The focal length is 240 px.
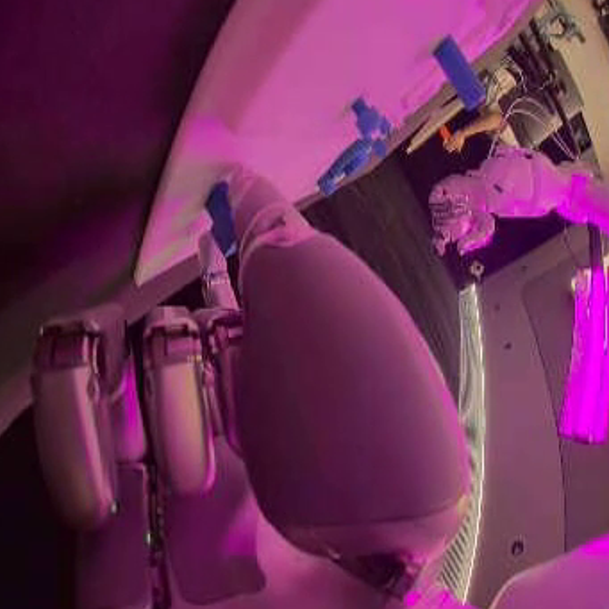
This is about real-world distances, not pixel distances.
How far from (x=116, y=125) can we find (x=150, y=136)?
0.046 ft

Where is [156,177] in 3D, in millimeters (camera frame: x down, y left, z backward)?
(-40, 58, -77)

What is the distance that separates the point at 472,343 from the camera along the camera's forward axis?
6.817 ft

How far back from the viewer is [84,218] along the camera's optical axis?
61 millimetres

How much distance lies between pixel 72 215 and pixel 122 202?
2.1 centimetres

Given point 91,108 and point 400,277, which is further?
point 400,277

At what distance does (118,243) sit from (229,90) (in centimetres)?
7.8

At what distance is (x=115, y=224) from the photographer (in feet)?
0.255

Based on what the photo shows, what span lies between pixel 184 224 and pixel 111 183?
5.7cm

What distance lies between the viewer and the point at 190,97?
0.059 meters

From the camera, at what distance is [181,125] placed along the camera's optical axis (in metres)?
0.064

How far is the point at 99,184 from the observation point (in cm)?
5.6

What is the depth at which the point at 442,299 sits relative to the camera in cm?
204.6

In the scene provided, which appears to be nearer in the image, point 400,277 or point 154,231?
point 154,231

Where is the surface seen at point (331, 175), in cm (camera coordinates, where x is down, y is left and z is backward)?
(-12.0, -3.3, -26.6)

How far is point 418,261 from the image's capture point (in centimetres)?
185.6

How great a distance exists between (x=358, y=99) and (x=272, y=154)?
53 mm

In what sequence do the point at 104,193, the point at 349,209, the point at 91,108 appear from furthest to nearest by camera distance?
the point at 349,209 → the point at 104,193 → the point at 91,108

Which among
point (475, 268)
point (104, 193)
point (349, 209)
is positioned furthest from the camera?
point (475, 268)

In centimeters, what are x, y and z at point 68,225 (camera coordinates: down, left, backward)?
(-2.1, 8.2, -5.6)

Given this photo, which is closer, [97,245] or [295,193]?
[97,245]

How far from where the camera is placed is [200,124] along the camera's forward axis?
0.066 m
